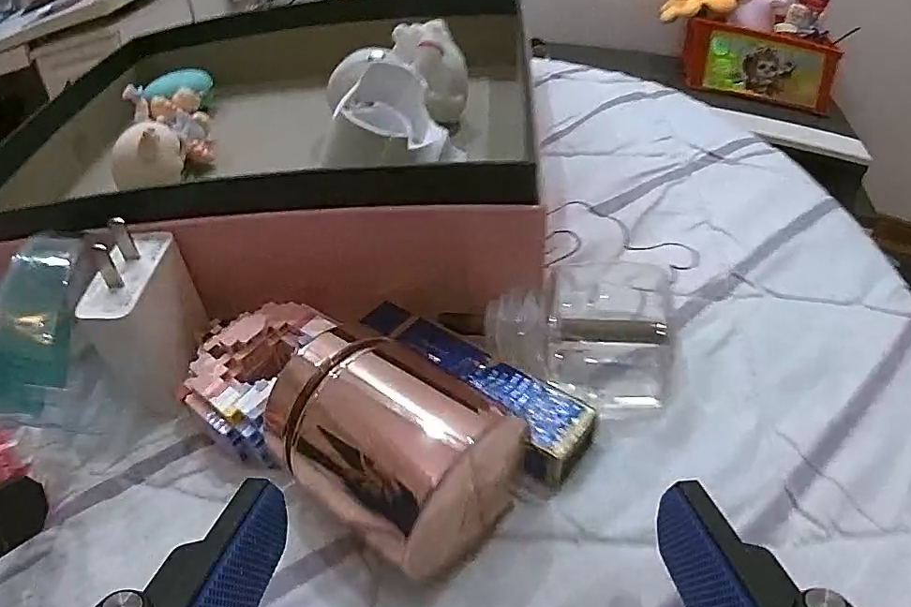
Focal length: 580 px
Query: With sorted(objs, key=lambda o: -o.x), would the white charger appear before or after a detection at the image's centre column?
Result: after
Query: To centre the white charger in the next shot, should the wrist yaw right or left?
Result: left
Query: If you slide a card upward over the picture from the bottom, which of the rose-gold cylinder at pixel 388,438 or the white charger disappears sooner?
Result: the rose-gold cylinder
